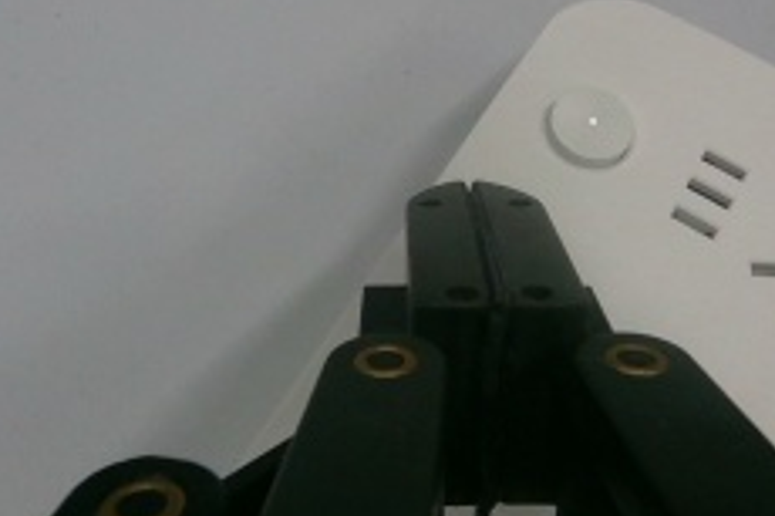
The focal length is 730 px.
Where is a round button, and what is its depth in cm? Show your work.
Location: (591, 119)
Endpoints: (550, 128), (635, 128)
Size in pixels = 635 - 550 = 85 px
Physical size ≈ 1.5 cm
Distance = focal length * physical size / size in pixels = 730 * 1.5 / 85 = 12.9 cm
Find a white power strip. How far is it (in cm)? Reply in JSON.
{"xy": [709, 173], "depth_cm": 12.5}
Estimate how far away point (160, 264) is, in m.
0.145
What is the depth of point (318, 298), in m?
0.144
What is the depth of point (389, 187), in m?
0.155
